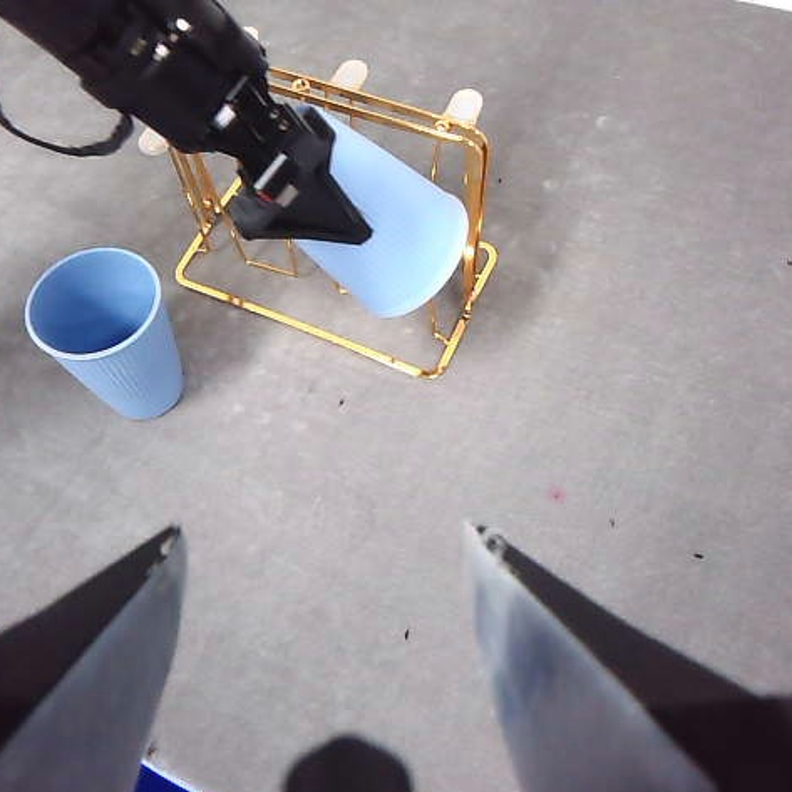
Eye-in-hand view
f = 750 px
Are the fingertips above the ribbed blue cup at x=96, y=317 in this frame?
No
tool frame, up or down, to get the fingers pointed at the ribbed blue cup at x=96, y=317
Down
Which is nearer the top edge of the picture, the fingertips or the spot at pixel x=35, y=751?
The fingertips
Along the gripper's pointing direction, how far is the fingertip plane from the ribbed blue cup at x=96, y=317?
40.0 centimetres
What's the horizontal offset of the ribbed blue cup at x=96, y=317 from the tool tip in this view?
Left by 16.6 centimetres
